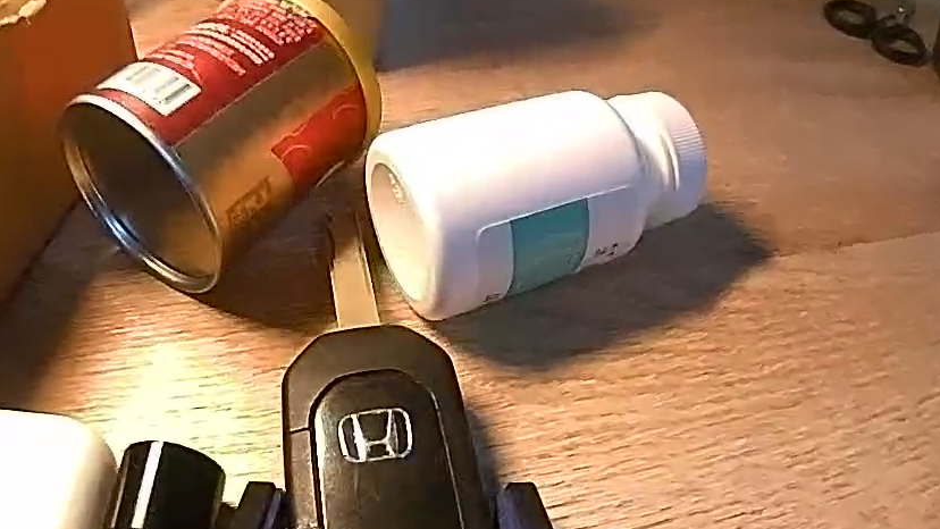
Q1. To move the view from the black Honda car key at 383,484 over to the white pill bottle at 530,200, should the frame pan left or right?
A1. right

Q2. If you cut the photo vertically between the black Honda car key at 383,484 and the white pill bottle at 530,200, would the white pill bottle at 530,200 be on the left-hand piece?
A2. no

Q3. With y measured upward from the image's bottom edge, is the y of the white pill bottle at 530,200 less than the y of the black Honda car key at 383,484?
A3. no

